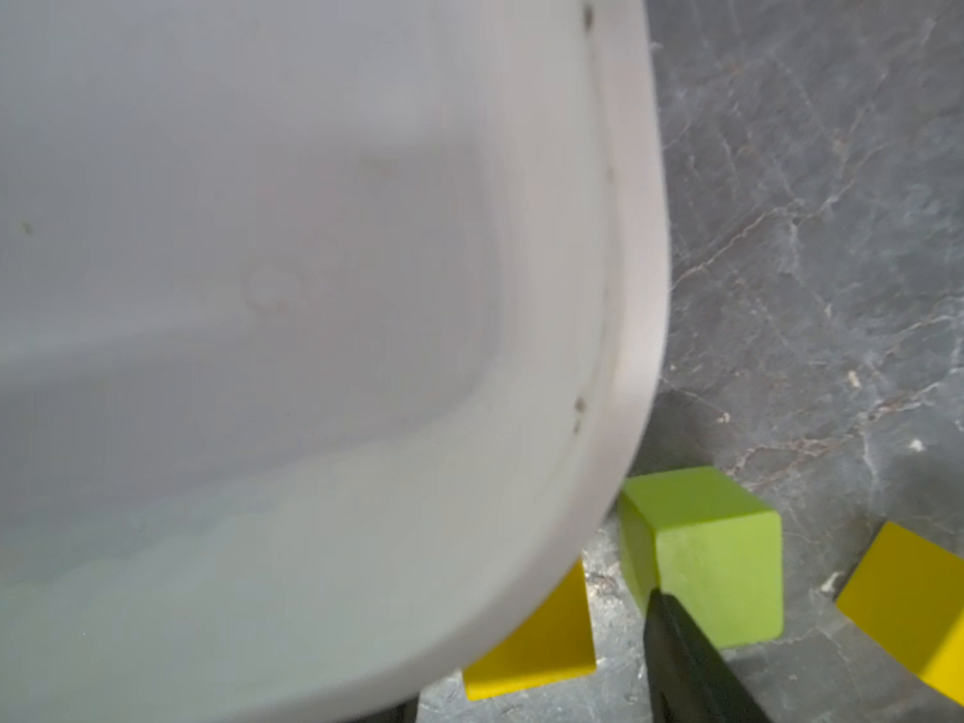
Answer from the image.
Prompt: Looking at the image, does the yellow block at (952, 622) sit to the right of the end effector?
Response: Yep.

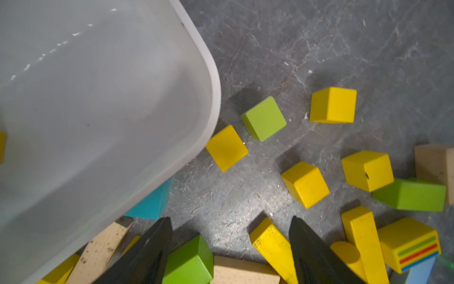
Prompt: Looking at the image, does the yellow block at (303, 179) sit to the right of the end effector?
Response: Yep.

